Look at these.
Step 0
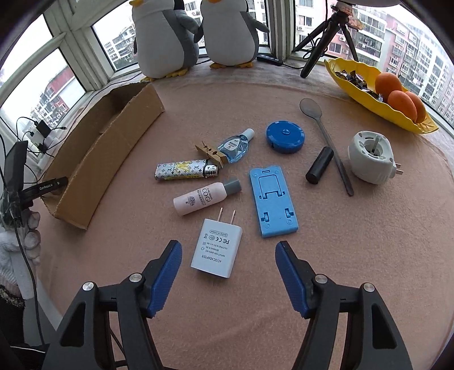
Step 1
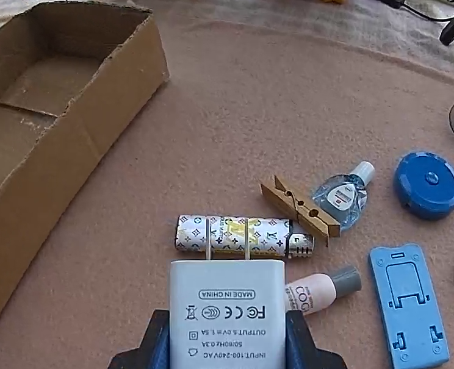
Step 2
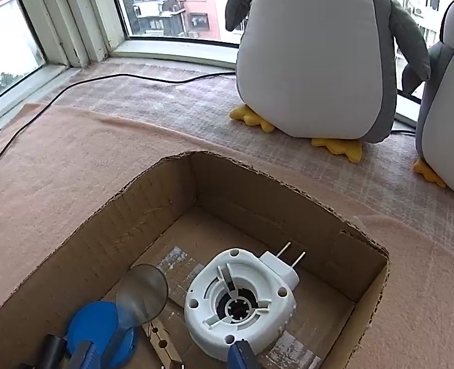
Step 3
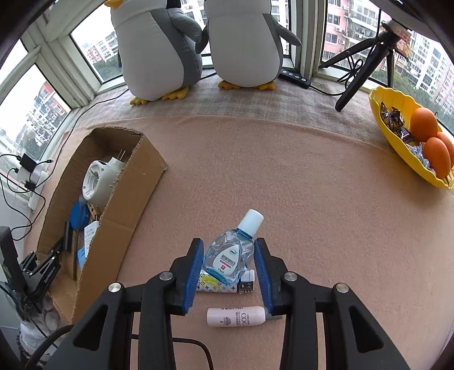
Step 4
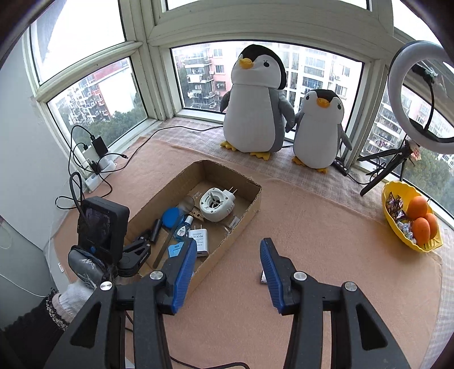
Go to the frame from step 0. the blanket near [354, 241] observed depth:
0.15 m
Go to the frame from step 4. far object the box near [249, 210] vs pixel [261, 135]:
pixel [261, 135]
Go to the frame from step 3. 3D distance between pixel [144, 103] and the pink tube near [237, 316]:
0.41 m
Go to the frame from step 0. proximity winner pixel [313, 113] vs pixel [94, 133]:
pixel [313, 113]
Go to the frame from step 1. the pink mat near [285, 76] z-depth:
0.31 m
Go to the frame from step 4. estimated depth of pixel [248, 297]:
0.27 m
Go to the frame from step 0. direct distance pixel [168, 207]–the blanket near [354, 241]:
0.21 m
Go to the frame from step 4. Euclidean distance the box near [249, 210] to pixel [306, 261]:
0.15 m
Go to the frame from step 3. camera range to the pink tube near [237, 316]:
0.13 m
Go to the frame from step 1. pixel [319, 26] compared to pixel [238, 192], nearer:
pixel [238, 192]
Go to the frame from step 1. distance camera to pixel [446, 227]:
0.22 m
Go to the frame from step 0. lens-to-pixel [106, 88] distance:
0.47 m
